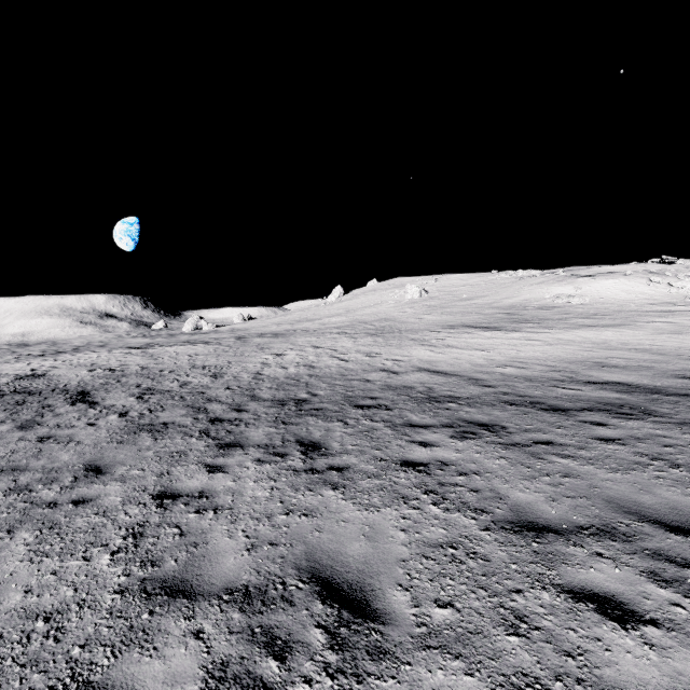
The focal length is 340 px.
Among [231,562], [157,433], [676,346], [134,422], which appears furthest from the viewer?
[676,346]

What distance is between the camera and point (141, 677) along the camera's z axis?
2674 mm

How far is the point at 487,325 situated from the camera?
90.0 feet

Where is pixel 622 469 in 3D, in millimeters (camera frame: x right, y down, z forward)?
(4523, 2029, 5621)

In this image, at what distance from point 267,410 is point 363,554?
6.94 meters

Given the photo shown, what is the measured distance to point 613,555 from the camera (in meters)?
3.72

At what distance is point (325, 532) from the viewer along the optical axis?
14.3 feet

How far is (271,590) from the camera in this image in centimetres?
347

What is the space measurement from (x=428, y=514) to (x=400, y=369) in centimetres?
1138

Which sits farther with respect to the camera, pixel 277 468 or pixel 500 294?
pixel 500 294

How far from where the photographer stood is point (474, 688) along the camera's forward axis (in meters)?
2.48

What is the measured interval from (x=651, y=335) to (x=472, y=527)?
2197 cm

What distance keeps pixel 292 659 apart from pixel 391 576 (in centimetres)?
123

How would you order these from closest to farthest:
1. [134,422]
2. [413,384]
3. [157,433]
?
[157,433]
[134,422]
[413,384]

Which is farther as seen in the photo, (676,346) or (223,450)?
(676,346)

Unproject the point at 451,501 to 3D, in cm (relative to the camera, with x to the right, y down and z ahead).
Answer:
(151, 224, 492)

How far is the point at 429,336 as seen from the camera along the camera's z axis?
24.8 meters

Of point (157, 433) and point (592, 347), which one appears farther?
point (592, 347)

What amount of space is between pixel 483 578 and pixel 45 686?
3800mm

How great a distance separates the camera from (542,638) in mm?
2828

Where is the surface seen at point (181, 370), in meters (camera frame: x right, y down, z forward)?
(-9.09, 1.41, 19.20)

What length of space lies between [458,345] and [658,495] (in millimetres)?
16408

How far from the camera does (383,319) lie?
39438 millimetres
